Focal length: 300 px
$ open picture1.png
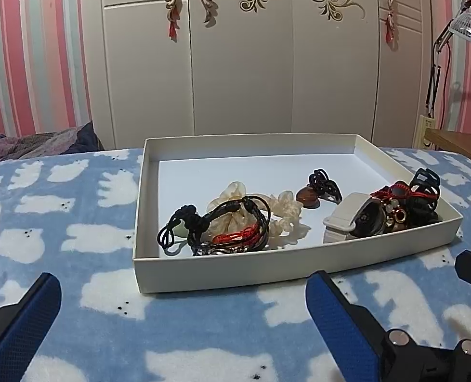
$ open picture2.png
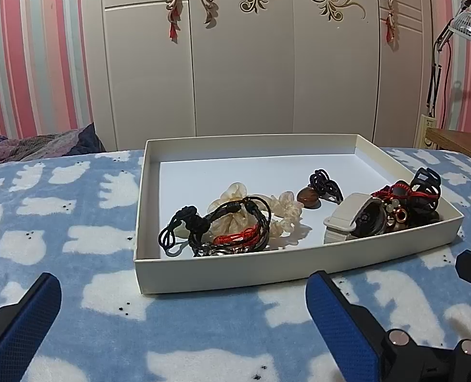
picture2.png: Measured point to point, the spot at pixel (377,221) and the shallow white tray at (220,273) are 16 cm apart.
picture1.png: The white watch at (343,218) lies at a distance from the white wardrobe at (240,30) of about 97 cm.
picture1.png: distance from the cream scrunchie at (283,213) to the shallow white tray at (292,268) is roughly 6 cm
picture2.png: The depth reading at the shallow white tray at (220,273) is 20 cm.
